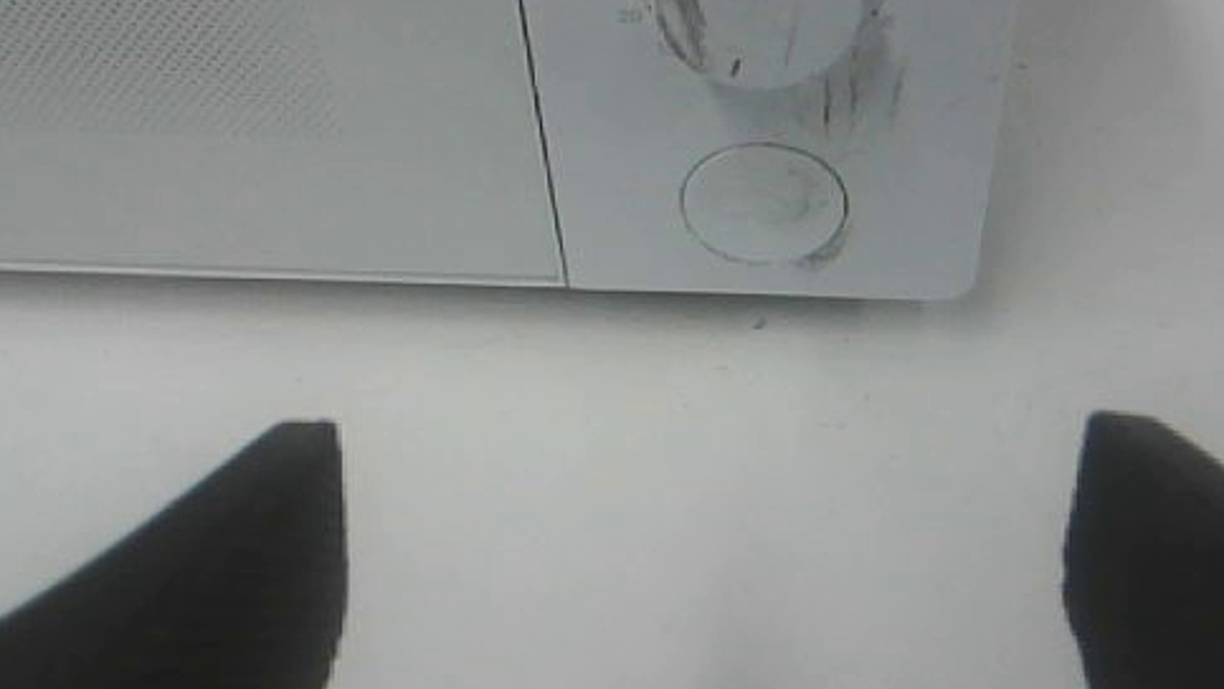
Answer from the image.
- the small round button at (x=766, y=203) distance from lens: 27 centimeters
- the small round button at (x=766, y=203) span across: 4 centimeters
